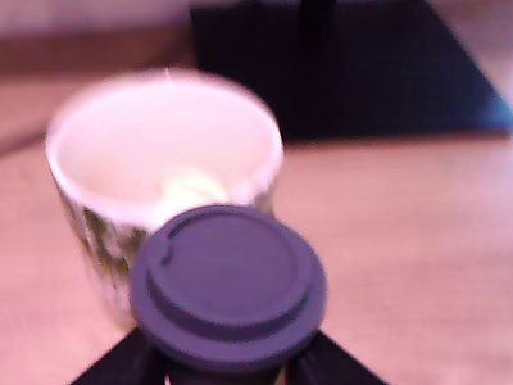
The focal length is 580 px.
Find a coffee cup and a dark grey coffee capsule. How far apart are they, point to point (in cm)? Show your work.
Coffee cup: pixel (164, 171), depth ≈ 25.9 cm
Dark grey coffee capsule: pixel (230, 285), depth ≈ 10.1 cm
Gap across the image ≈ 3.2 cm
Depth gap = 25.9 − 10.1 = 15.8 cm
Total distance = √(gap across the image² + depth gap²) = √(3.2² + 15.8²) = 16.1 cm
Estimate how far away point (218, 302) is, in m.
0.098
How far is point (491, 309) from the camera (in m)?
0.241
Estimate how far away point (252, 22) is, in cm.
41.2
